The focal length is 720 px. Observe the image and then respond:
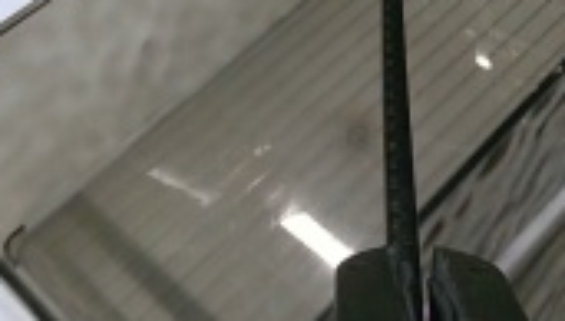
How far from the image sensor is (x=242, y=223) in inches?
10.78

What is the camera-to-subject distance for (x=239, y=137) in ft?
0.980

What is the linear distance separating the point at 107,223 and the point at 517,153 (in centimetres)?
16.3

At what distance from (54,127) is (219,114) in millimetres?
66

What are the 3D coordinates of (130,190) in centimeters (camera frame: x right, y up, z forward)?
(-6.0, -1.3, 29.4)

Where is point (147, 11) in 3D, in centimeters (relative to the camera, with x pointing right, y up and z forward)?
(-5.0, 5.5, 28.6)

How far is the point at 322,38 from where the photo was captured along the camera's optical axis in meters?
0.322

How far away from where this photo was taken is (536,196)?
23.6 cm

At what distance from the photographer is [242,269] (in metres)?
0.261

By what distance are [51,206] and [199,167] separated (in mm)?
61

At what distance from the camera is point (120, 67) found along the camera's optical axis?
0.945 feet

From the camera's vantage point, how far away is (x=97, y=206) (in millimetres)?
292

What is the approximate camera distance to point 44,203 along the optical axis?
0.957 ft

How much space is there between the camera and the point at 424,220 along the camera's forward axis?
171 millimetres

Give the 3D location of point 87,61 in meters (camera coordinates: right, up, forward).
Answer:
(-0.071, 0.035, 0.277)

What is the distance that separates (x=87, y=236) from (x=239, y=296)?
69 mm

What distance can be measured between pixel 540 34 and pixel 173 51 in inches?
5.96

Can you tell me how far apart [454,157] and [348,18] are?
0.090 m
